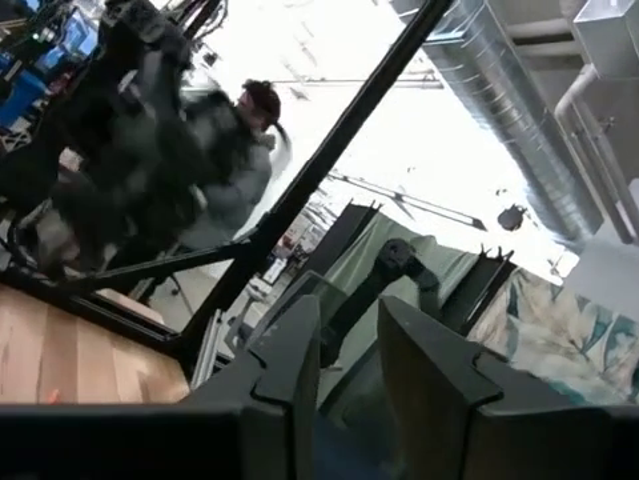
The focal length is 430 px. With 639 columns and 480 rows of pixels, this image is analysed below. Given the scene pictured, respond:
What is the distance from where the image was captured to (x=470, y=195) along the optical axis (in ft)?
14.145

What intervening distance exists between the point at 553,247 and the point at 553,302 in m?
2.003

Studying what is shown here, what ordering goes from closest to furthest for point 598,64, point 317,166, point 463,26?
1. point 317,166
2. point 598,64
3. point 463,26

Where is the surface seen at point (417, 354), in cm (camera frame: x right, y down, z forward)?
(1.7, 2.0, 7.7)

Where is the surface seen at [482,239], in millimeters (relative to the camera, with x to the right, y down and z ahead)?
(1583, -6, 4192)

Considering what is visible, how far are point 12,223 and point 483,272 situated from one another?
2298 millimetres

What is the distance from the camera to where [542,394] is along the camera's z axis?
0.062 metres

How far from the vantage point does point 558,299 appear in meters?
2.121

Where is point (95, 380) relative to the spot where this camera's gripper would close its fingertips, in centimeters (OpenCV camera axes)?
(-28.3, 15.2, 41.0)

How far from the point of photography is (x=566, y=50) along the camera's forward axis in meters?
2.672

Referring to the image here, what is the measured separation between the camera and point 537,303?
2164 millimetres

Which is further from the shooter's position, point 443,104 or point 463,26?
point 443,104

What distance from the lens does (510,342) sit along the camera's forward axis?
7.012ft

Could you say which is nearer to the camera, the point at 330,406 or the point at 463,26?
the point at 330,406

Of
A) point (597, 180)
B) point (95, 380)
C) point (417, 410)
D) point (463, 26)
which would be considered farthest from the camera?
point (597, 180)

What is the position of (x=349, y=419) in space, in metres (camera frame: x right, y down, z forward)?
(0.147, 0.878, 2.102)

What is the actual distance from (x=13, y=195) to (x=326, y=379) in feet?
6.384

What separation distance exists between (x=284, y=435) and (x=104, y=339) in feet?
2.224

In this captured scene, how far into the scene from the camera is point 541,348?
6.719 feet

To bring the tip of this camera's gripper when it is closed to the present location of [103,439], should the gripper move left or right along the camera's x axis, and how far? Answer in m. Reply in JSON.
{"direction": "left", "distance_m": 0.027}

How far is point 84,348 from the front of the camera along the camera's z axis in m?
0.572

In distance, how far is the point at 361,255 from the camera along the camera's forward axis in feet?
10.531

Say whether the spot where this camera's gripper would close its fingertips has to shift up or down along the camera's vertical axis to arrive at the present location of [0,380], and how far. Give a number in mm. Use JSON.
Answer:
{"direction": "down", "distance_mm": 118}

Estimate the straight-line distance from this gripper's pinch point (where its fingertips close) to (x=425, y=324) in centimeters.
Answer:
2.6

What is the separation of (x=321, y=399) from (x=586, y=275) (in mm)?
2415

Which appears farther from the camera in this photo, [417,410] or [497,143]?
[497,143]

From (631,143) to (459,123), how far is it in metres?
1.253
